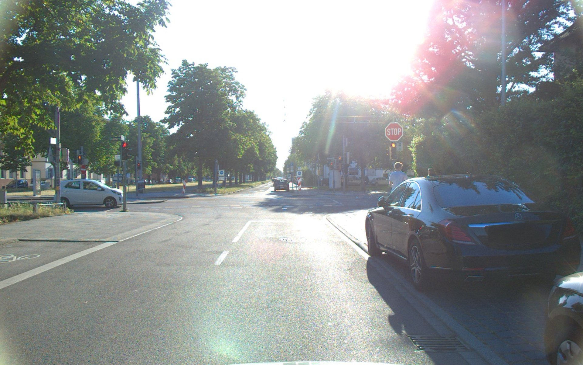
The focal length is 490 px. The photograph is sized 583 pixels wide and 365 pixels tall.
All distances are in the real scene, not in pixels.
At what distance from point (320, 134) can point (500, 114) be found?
38.8 metres

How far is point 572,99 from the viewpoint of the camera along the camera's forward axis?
990 centimetres

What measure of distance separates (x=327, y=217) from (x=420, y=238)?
13.0m

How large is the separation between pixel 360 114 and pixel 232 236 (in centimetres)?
3700

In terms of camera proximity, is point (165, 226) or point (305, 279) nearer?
point (305, 279)

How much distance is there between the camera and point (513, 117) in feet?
41.5

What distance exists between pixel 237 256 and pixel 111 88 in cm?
895

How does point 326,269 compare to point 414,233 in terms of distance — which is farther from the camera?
point 326,269

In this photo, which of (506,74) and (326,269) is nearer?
(326,269)

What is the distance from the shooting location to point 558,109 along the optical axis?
33.9 feet

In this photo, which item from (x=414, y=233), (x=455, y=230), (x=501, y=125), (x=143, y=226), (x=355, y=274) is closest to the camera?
(x=455, y=230)

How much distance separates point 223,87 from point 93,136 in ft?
76.2

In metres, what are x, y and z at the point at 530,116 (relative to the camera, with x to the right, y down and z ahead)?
(5.90, -1.51, 12.35)

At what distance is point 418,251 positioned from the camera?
6953 millimetres

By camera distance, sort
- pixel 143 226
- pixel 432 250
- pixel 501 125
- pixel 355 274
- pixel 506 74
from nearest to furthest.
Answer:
pixel 432 250, pixel 355 274, pixel 501 125, pixel 143 226, pixel 506 74

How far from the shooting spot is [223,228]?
47.9 feet

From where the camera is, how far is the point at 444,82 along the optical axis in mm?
18186

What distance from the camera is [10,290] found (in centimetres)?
627

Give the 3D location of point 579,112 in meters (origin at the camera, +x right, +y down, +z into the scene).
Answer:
(5.52, -1.24, 9.56)

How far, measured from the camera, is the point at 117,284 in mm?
6660

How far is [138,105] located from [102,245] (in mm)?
40692

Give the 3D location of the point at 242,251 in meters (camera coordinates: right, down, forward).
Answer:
(-1.09, 1.37, 9.84)

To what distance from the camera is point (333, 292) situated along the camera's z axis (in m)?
6.48
